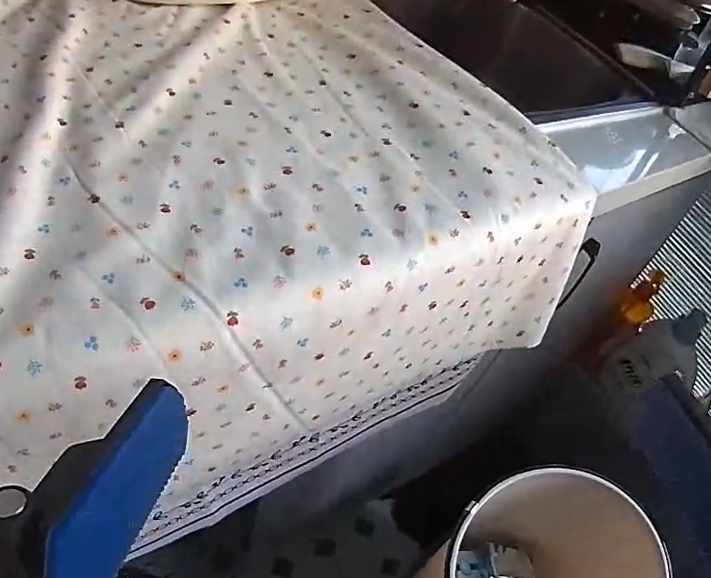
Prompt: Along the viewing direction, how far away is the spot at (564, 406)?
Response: 1.096 m.

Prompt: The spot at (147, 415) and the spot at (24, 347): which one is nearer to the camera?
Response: The spot at (147, 415).

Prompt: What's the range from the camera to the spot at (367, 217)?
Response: 0.367 m.

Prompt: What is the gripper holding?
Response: Nothing; its jaws are open.

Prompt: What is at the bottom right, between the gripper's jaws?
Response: It is a round, pale bin with some rubbish inside.

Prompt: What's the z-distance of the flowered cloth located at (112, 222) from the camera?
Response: 0.316 m.

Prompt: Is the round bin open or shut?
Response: The round bin is open at the top.

